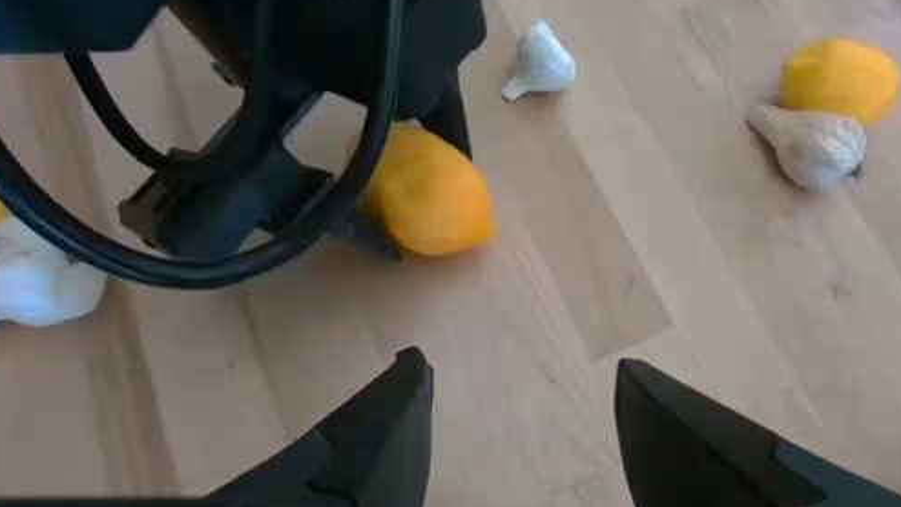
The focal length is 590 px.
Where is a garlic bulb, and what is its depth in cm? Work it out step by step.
Position in the image: (814, 137)
Endpoints: (799, 185), (810, 111)
Size in pixels = sqrt((810 - 799)^2 + (185 - 111)^2) = 75 px
True size ≈ 4.0 cm
Distance = focal length * true size / size in pixels = 590 * 4.0 / 75 = 31.5 cm
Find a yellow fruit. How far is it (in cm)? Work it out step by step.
Position in the image: (843, 75)
Endpoints: (785, 67), (898, 91)
Size in pixels = sqrt((898 - 785)^2 + (91 - 67)^2) = 116 px
True size ≈ 6.0 cm
Distance = focal length * true size / size in pixels = 590 * 6.0 / 116 = 30.5 cm
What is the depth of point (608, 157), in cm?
32.6
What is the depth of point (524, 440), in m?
0.265
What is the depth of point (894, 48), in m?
0.391
